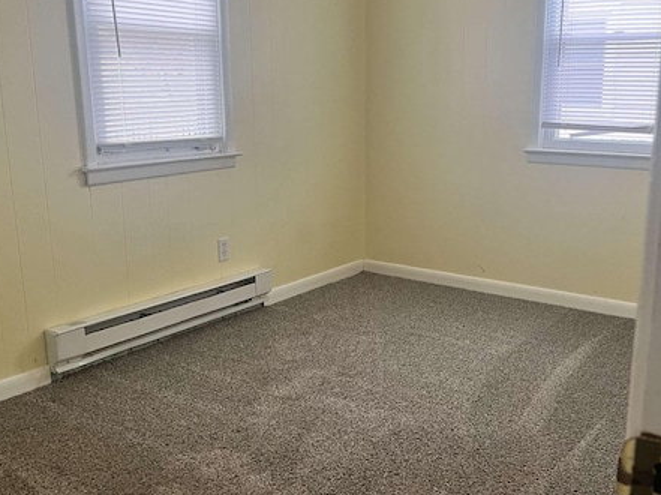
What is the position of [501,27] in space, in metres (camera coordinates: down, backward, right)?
(-1.22, -3.92, 0.95)

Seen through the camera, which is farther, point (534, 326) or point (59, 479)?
point (534, 326)

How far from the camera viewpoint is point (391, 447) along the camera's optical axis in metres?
2.43

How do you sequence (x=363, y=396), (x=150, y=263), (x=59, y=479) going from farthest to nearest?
(x=150, y=263), (x=363, y=396), (x=59, y=479)

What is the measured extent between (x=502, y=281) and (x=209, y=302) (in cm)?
172

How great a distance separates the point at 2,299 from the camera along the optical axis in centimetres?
291

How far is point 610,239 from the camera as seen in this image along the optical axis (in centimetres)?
376

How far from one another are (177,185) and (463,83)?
176 cm

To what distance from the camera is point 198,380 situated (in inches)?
120

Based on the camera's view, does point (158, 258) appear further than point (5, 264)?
Yes

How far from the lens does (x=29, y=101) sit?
2881 millimetres

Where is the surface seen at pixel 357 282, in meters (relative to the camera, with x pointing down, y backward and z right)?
(0.22, -4.51, 0.17)

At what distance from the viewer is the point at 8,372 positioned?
9.71ft

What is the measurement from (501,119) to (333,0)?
1.22 meters

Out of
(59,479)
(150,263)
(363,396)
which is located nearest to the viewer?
(59,479)

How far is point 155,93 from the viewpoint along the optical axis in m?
3.37

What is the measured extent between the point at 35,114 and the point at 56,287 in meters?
0.71

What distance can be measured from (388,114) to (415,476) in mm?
2731

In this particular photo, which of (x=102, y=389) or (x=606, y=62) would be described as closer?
(x=102, y=389)

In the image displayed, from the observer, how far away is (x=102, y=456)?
2449 mm

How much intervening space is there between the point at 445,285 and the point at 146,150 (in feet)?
6.52

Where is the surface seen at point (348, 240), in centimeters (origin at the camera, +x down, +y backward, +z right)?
(-4, -466, 12)

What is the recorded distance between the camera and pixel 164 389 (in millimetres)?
2962
